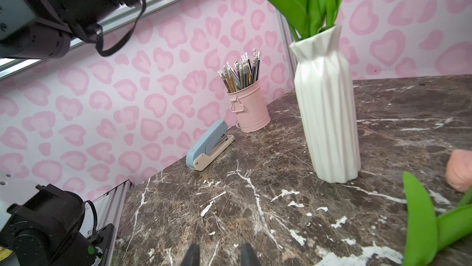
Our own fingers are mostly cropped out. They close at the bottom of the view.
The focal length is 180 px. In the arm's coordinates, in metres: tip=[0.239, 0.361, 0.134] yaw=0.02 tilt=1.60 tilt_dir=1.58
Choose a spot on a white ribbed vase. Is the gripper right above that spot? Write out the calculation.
White ribbed vase: pixel (324, 86)
Spot straight below the gripper: below the picture
Gap right in the picture ≈ 0.129 m
Gap up in the picture ≈ 0.141 m
Picture right, in the arm's axes = (cos(yaw), sin(yaw)) = (cos(0.02), sin(0.02)) = (1.000, 0.020)
Picture up, in the arm's axes = (-sin(yaw), cos(yaw)) = (-0.020, 1.000)
Move = gap right × picture right + gap up × picture up = 0.129 × (1.000, 0.020) + 0.141 × (-0.020, 1.000) = (0.126, 0.144) m
New position = tip + move = (0.239, 0.361) + (0.126, 0.144) = (0.365, 0.505) m
Distance to move = √(0.126² + 0.144²) = 0.191 m
Lined up (within 0.02 m)? 0.191 ≥ 0.02, so no
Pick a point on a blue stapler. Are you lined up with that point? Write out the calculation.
Blue stapler: pixel (213, 142)
Spot straight below the gripper: below the picture
Gap right in the picture ≈ -0.053 m
Gap up in the picture ≈ 0.371 m
Picture right, in the arm's axes = (cos(yaw), sin(yaw)) = (cos(0.02), sin(0.02)) = (1.000, 0.020)
Picture up, in the arm's axes = (-sin(yaw), cos(yaw)) = (-0.020, 1.000)
Move = gap right × picture right + gap up × picture up = -0.053 × (1.000, 0.020) + 0.371 × (-0.020, 1.000) = (-0.060, 0.370) m
New position = tip + move = (0.239, 0.361) + (-0.060, 0.370) = (0.179, 0.731) m
Distance to move = √((-0.060)² + 0.370²) = 0.375 m
Lined up (within 0.02 m)? 0.375 ≥ 0.02, so no
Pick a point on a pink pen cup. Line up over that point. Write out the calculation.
Pink pen cup: pixel (248, 101)
Spot straight below the gripper: below the picture
Gap right in the picture ≈ 0.066 m
Gap up in the picture ≈ 0.415 m
Picture right, in the arm's axes = (cos(yaw), sin(yaw)) = (cos(0.02), sin(0.02)) = (1.000, 0.020)
Picture up, in the arm's axes = (-sin(yaw), cos(yaw)) = (-0.020, 1.000)
Move = gap right × picture right + gap up × picture up = 0.066 × (1.000, 0.020) + 0.415 × (-0.020, 1.000) = (0.058, 0.416) m
New position = tip + move = (0.239, 0.361) + (0.058, 0.416) = (0.297, 0.777) m
Distance to move = √(0.058² + 0.416²) = 0.420 m
Lined up before moving (within 0.02 m)? 0.420 ≥ 0.02, so no
